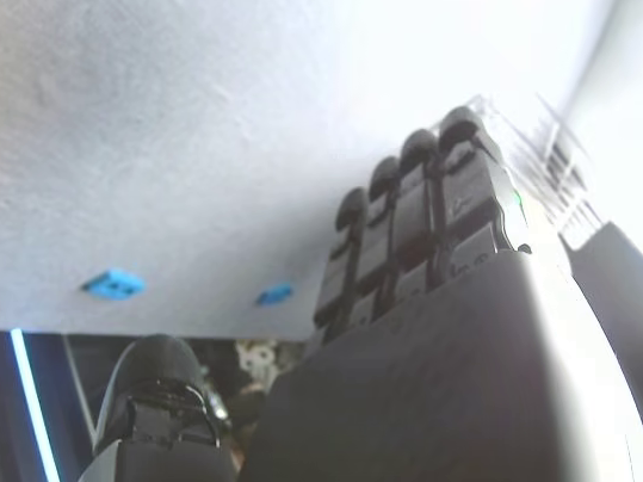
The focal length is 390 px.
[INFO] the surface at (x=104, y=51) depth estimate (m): 0.192
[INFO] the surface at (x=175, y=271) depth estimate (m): 0.394
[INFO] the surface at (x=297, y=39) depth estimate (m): 0.234
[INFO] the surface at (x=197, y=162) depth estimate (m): 0.283
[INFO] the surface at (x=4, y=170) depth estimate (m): 0.219
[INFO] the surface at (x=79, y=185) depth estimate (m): 0.252
